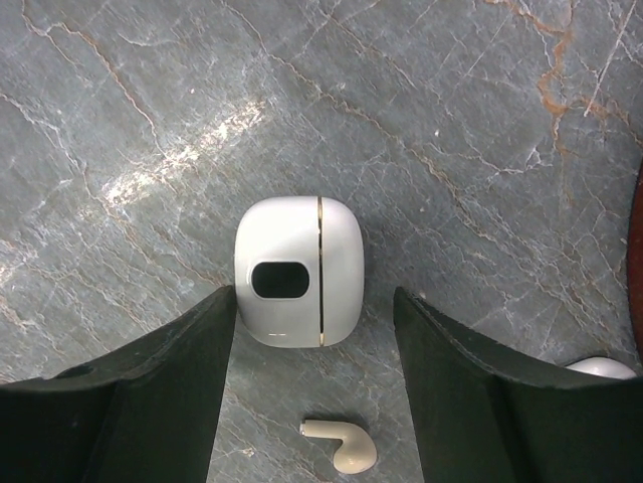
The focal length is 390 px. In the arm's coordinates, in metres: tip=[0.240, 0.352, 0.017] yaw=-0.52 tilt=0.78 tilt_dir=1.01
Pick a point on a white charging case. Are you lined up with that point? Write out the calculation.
White charging case: at (297, 247)
Going straight down, the gripper lands at: (314, 297)
Error right in the image ≈ -0.005 m
Error up in the image ≈ 0.021 m
Image right, in the arm's axes = (cos(yaw), sin(yaw)) = (cos(-0.52), sin(-0.52)) = (0.868, -0.497)
Image up, in the arm's axes = (-sin(yaw), cos(yaw)) = (0.497, 0.868)
Move = error right × image right + error up × image up = -0.005 × (0.868, -0.497) + 0.021 × (0.497, 0.868) = (0.006, 0.021) m
New position = tip + move = (0.240, 0.352) + (0.006, 0.021) = (0.246, 0.373) m
Distance to move = √(0.006² + 0.021²) = 0.022 m
Lined up (within 0.02 m)? 0.022 ≥ 0.02, so no
